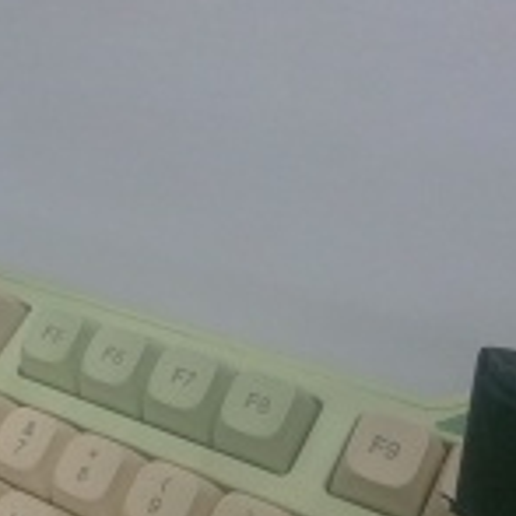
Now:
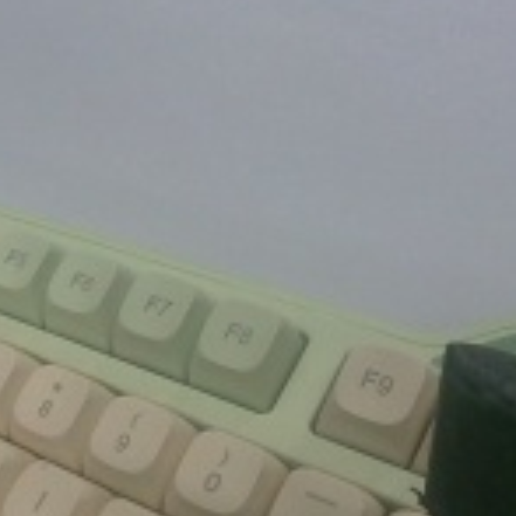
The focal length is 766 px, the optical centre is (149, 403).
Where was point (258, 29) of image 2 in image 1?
[269, 102]
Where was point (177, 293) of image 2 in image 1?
[200, 364]
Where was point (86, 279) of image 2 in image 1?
[116, 352]
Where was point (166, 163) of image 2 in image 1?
[187, 231]
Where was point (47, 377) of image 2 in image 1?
[84, 444]
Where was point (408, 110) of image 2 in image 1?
[413, 178]
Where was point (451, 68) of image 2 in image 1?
[451, 137]
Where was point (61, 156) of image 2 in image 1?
[88, 226]
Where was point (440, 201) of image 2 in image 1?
[444, 265]
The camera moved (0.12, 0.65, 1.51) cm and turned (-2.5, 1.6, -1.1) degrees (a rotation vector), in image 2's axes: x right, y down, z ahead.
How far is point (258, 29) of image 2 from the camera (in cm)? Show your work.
Same point in image 1: (269, 102)
Lens distortion: small
Corrected for the turn = (269, 102) rotated by (2.5, -1.6, 1.1) degrees = (255, 66)
Parallax in y = 66 − 29 = 37 px
Pixels from centre = 66 − 403 = -337 px
Depth = (focal length × move down − pixels from centre × move ahead) ÷ parallax = (766 × 0.65 − (-337) × 1.51) ÷ 37 = (497.9 − (-508.87)) ÷ 37 = 1006.77 ÷ 37 = 27.2 cm
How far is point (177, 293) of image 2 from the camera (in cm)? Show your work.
Same point in image 1: (200, 364)
Lens distortion: small
Corrected for the turn = (200, 364) rotated by (2.5, -1.6, 1.1) degrees = (180, 331)
Parallax in y = 331 − 293 = 38 px
Pixels from centre = 331 − 403 = -72 px
Depth = (focal length × move down − pixels from centre × move ahead) ÷ parallax = (766 × 0.65 − (-72) × 1.51) ÷ 38 = (497.9 − (-108.72)) ÷ 38 = 606.62 ÷ 38 = 16.0 cm
